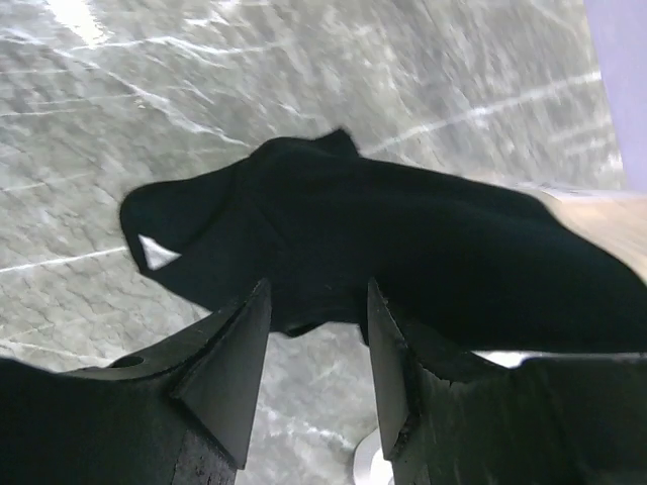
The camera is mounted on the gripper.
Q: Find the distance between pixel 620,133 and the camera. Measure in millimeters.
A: 388 mm
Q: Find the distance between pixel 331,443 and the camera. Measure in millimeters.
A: 299 mm
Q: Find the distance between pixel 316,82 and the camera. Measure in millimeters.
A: 254 mm
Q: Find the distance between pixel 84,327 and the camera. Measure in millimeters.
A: 218 mm
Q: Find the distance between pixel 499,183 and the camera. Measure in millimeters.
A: 334 mm
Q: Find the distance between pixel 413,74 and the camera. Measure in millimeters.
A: 283 mm
